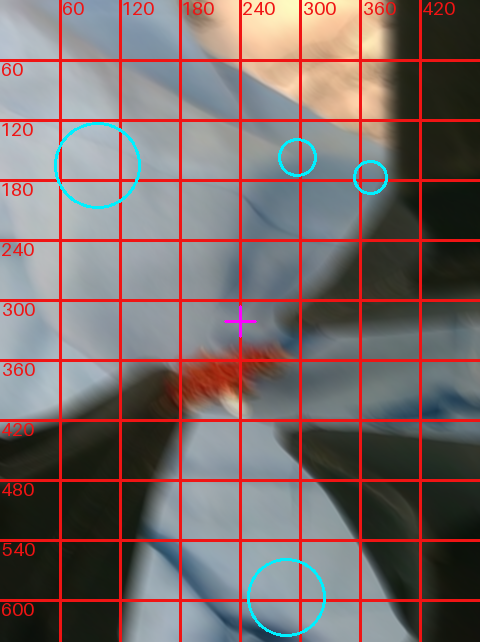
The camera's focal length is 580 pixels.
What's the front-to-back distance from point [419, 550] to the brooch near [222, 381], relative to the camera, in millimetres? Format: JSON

{"estimate_mm": 82}

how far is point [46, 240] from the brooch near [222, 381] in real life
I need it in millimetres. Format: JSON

{"estimate_mm": 95}

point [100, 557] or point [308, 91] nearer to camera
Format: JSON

{"estimate": "point [100, 557]"}

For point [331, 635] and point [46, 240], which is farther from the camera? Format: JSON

{"estimate": "point [331, 635]"}

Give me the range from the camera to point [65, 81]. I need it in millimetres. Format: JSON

{"estimate_mm": 203}

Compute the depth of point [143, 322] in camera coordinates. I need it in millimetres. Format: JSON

{"estimate_mm": 192}

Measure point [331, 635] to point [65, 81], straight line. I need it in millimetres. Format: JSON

{"estimate_mm": 292}

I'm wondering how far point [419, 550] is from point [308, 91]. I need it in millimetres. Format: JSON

{"estimate_mm": 259}

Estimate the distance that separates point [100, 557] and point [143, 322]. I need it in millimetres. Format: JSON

{"estimate_mm": 105}

